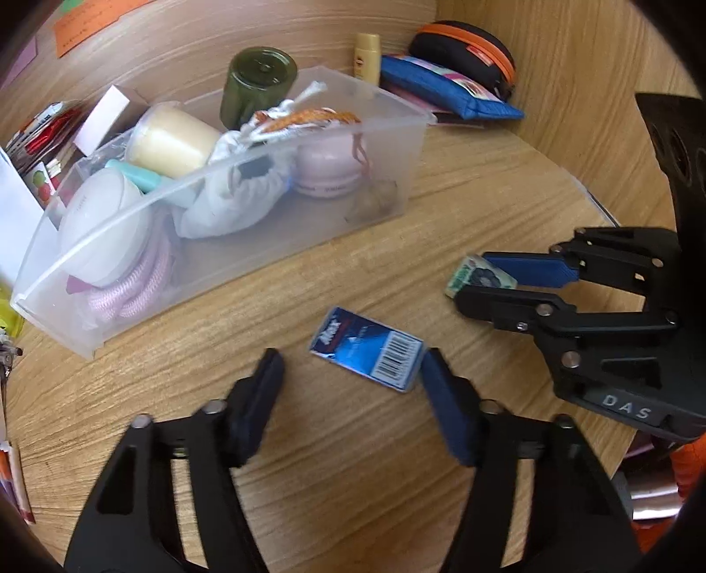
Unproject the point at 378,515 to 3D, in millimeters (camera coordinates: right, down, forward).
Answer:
(12, 98, 84)

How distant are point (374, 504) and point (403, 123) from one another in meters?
0.173

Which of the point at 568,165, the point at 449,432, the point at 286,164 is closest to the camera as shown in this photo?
the point at 449,432

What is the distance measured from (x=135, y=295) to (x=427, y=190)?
0.694 ft

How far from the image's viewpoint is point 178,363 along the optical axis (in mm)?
120

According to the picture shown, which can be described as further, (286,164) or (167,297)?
(167,297)

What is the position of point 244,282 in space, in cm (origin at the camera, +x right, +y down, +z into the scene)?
(-6.2, -0.1, 14.9)

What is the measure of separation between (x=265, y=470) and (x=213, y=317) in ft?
0.281

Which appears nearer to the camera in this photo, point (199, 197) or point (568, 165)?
point (199, 197)

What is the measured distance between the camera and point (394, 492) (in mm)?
90

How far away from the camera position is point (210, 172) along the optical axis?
8.8 cm

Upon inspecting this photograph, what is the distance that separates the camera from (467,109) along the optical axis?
0.700ft

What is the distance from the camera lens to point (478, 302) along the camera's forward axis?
0.392 feet

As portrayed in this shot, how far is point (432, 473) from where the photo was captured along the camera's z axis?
3.69 inches

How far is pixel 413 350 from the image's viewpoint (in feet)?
0.402

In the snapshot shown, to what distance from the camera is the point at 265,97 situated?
118 mm

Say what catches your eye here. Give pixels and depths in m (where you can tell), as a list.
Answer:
- clear plastic bin (309,146)
- blue staple box (369,348): 0.124 m

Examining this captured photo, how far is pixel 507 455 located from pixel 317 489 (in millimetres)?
80
